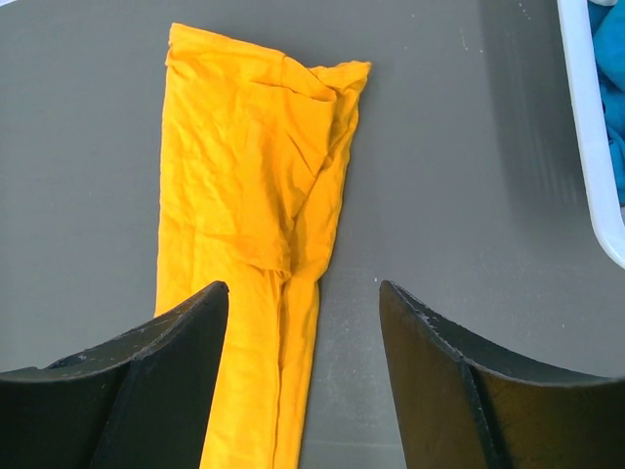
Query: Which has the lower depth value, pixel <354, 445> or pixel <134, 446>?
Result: pixel <134, 446>
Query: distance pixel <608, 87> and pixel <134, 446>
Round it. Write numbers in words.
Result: twenty-nine centimetres
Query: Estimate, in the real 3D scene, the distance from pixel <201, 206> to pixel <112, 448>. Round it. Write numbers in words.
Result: thirty-two centimetres
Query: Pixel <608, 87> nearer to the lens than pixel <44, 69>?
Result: yes
